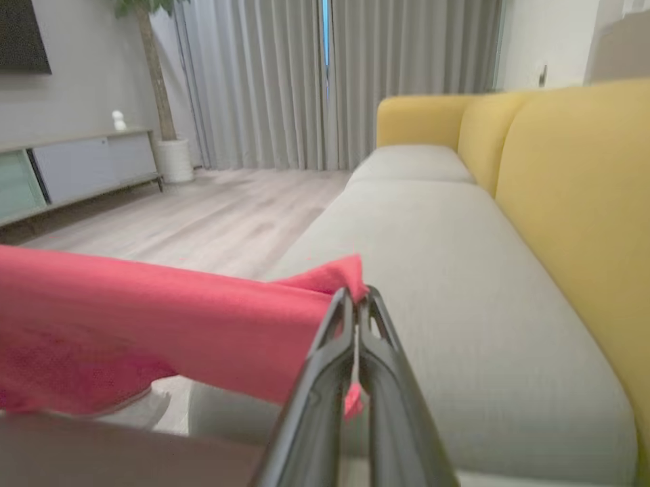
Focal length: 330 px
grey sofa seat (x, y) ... x=434, y=270
